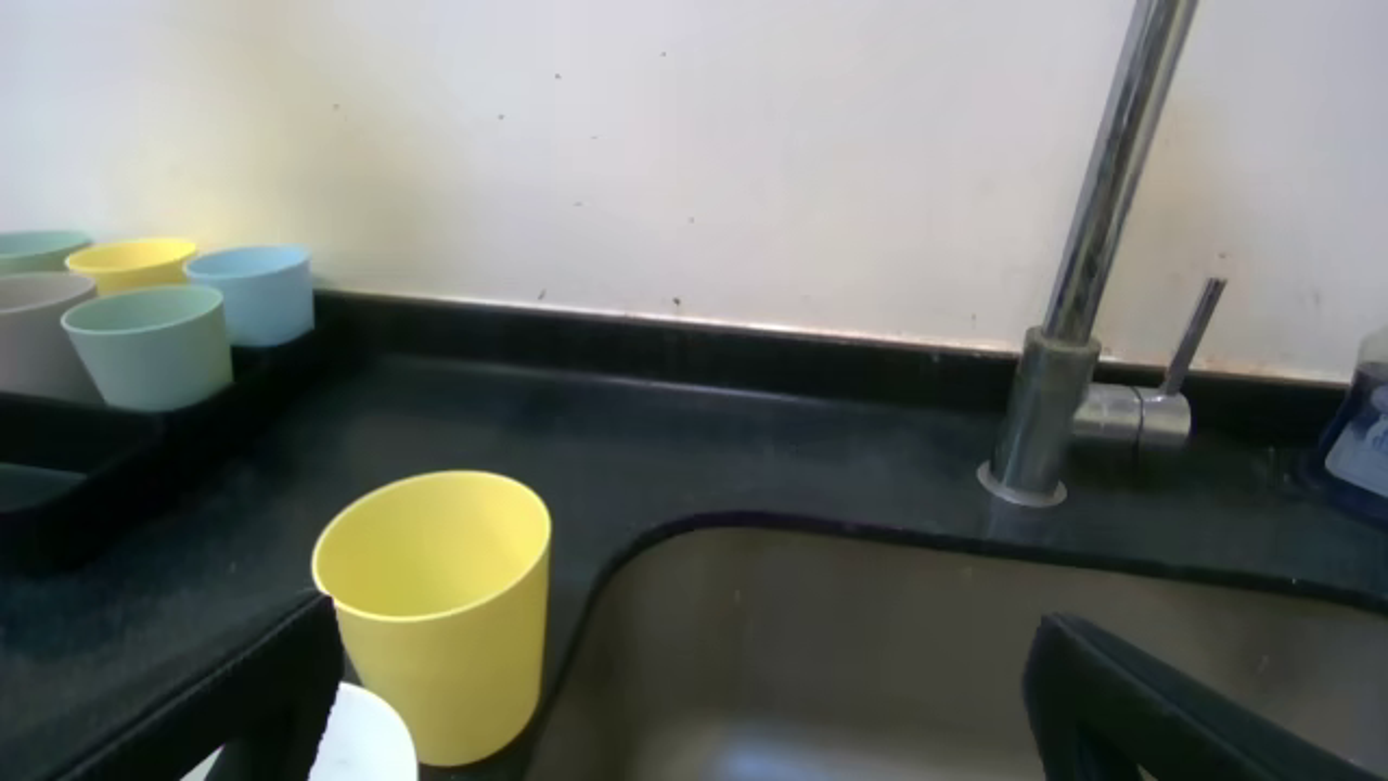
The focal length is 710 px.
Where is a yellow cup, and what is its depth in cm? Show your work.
Position in the image: (430, 554)
Edges: (401, 481), (517, 731)
Span in the image = sqrt((517 - 401)**2 + (731 - 481)**2) = 276 px
Real span ~ 10.0 cm
Depth = focal length * real span / span in the image = 710 * 10.0 / 276 = 25.7 cm
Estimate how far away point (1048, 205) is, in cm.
43.9
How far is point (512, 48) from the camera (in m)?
0.442
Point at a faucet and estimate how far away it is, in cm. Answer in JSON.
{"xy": [1063, 408], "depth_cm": 37.6}
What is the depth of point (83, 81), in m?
0.496
